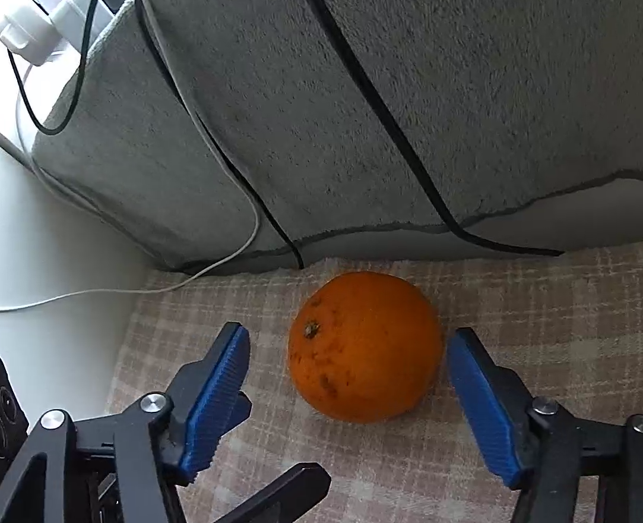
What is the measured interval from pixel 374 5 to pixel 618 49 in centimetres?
8.4

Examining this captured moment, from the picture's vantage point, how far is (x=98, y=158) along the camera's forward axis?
8.62 inches

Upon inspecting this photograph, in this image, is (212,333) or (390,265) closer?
(390,265)

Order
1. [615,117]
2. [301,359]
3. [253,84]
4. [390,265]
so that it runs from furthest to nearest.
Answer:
1. [390,265]
2. [301,359]
3. [253,84]
4. [615,117]

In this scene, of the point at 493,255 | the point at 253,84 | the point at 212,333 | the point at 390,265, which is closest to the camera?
the point at 253,84

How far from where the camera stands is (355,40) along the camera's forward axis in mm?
108

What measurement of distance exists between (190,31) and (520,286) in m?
0.190

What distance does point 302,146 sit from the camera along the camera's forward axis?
167 mm

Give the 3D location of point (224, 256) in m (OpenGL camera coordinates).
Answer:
(-0.089, 0.004, -0.325)

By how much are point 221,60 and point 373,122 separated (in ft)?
0.224

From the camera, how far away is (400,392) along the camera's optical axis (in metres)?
0.142

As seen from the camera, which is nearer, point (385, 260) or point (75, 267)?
point (385, 260)

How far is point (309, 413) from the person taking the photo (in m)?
0.200

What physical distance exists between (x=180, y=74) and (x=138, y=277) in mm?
306

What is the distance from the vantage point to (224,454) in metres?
0.222

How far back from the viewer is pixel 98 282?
0.346m

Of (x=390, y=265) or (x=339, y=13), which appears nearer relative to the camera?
(x=339, y=13)

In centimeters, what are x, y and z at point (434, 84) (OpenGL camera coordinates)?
(4.0, 6.3, -11.6)

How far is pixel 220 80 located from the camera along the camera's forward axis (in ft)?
0.453

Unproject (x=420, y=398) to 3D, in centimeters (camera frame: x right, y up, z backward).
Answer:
(4.5, -6.3, -15.6)

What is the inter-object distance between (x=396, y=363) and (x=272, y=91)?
0.122 meters

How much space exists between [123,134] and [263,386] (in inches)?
7.12

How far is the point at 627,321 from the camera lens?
0.122 m
